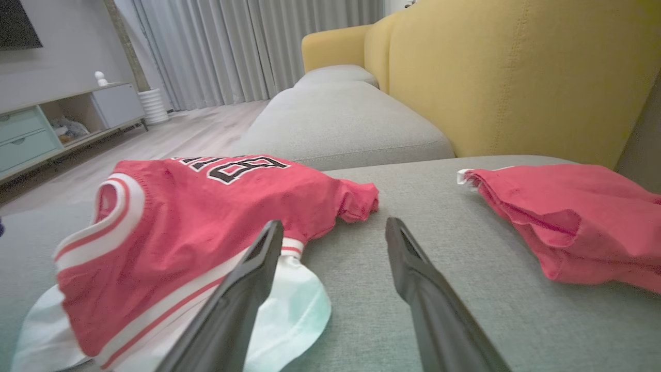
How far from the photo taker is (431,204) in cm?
27.6

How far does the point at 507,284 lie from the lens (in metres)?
0.182

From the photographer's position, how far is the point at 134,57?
8.690 feet

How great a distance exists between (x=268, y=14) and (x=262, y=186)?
3.641 meters

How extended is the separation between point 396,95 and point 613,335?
1.287 m

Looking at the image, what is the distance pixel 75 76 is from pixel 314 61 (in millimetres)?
2202

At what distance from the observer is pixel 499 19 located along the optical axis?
43.3 cm

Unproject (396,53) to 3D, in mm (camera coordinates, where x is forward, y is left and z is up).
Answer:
(1213, -314, 733)

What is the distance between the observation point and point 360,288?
191 millimetres

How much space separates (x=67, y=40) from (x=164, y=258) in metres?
3.341

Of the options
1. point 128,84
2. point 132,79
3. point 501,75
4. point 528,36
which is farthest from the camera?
point 132,79

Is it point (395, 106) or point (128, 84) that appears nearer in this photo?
point (395, 106)

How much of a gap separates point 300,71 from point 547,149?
3.343 m

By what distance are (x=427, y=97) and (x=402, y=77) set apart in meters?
0.381

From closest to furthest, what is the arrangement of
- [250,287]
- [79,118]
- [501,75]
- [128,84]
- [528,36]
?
1. [250,287]
2. [528,36]
3. [501,75]
4. [79,118]
5. [128,84]

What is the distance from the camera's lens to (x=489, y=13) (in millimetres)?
453

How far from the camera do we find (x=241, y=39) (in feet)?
10.169

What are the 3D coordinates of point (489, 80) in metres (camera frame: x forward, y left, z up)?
(0.478, -0.303, 0.241)

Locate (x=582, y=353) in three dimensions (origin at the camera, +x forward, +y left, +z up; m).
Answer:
(0.140, -0.146, -0.086)

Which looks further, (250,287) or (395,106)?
(395,106)

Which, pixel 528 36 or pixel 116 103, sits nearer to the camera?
pixel 528 36

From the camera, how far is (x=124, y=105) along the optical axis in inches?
92.06

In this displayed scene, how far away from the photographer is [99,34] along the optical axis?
2443 millimetres
